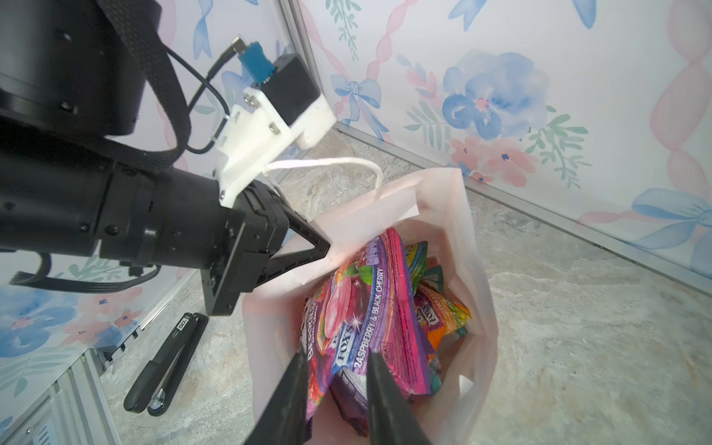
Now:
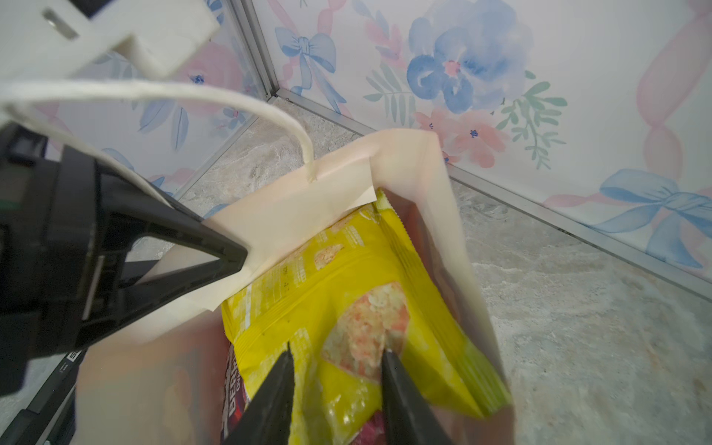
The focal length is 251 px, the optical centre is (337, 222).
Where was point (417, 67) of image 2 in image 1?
[450, 103]
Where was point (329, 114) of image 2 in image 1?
[374, 142]
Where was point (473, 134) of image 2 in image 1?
[504, 157]
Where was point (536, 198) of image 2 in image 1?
[570, 214]
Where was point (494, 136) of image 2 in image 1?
[524, 159]
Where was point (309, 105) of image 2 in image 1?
[356, 134]
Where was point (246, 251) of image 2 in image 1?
[329, 245]
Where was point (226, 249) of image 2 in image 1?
[319, 242]
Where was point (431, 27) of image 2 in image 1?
[462, 73]
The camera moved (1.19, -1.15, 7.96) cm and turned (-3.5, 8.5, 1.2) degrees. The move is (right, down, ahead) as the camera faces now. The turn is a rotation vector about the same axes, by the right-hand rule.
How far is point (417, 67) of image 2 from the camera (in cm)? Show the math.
Same point in image 1: (450, 103)
Lens distortion: small, but non-square pixels can throw off triangulation
Depth: about 36.4 cm
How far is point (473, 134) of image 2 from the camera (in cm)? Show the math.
Same point in image 1: (504, 157)
Lens distortion: small
Corrected for the turn = (504, 157) rotated by (3.5, -8.5, -1.2) degrees = (456, 143)
Disparity in x = 456 - 473 = -17 px
Pixels from centre = 456 - 337 = 119 px
Depth = (focal length * move right - pixels from centre * move ahead) / disparity = (251 * 1.19 - 119 * 7.96) / (-17) = (298.69 - 947.24) / (-17) = -648.55 / (-17) = 38.1 cm
